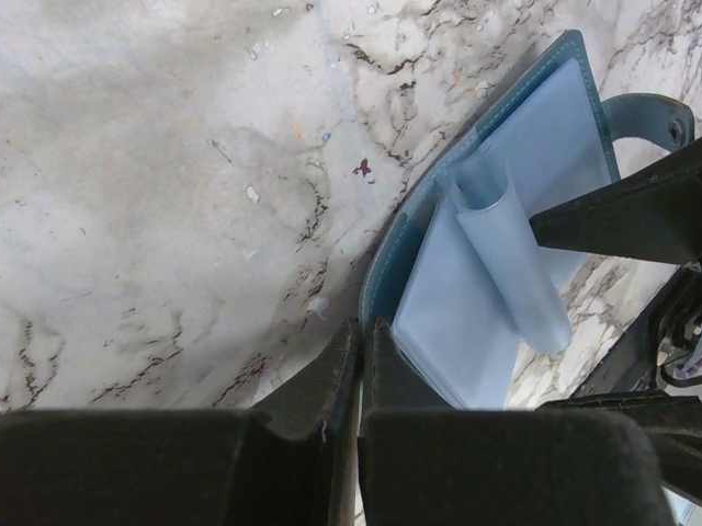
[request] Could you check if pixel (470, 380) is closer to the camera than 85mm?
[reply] no
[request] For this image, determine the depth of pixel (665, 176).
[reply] Roughly 154mm from the viewpoint.
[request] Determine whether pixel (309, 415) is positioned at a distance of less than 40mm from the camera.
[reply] no
